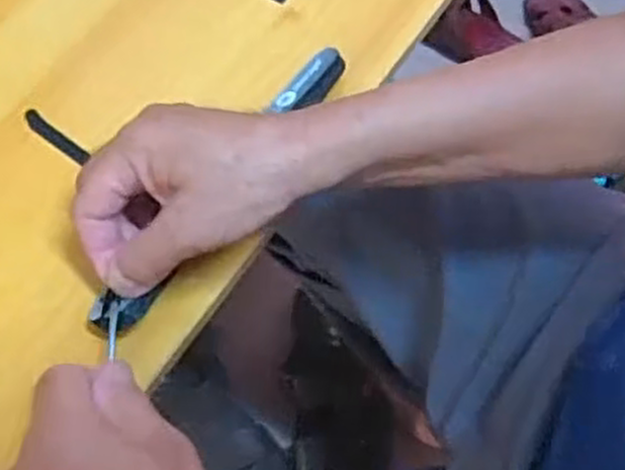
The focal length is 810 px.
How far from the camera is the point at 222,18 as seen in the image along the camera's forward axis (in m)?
0.501

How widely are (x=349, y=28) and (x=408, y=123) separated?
144 millimetres

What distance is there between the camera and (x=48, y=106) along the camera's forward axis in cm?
48.0

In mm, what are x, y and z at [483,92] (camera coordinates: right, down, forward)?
(82, -68, 381)

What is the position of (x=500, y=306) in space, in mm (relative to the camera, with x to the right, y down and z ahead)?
(121, 45, 522)

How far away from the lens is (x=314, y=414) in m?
0.840

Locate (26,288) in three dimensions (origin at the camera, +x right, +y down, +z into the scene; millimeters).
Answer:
(-149, 27, 441)

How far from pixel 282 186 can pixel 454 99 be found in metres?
0.092

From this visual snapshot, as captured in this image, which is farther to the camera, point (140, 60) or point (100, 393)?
point (140, 60)

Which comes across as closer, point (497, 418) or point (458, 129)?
point (458, 129)

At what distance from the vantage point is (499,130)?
0.384 m

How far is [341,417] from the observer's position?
847 mm

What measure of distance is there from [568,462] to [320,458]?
0.485 metres

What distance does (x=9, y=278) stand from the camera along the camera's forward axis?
445 millimetres

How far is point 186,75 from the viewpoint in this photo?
1.598 feet

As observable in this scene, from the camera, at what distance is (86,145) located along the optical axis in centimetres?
47.1

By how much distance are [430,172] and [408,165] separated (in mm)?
14

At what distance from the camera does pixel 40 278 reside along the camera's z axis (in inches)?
17.45

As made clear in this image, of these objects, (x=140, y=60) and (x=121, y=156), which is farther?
(x=140, y=60)

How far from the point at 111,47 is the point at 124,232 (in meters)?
0.130

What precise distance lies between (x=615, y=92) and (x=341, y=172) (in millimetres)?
137
